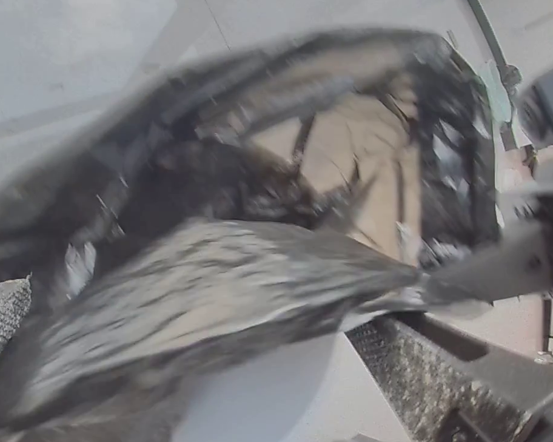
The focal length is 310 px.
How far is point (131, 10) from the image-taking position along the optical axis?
361 mm

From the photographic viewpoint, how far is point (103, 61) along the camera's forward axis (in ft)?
1.106

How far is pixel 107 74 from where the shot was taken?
342mm

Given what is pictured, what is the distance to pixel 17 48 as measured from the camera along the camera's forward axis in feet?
0.840

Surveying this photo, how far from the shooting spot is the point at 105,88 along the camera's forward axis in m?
0.343

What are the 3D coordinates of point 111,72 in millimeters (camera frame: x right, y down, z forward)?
(-213, -193, 346)

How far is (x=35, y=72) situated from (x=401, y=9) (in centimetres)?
127.8

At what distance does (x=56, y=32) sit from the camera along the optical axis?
0.946 feet

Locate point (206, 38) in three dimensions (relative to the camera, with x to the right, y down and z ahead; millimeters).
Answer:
(-101, -295, 451)

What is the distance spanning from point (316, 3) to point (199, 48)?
1.347ft

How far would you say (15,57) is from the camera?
0.840ft

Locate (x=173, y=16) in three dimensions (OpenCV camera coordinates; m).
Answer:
(-0.146, -0.320, 0.409)

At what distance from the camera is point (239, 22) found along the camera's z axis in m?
0.501

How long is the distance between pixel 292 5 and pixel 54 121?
574 millimetres

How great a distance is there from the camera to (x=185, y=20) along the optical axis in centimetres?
42.4

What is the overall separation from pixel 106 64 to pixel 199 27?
0.185 meters
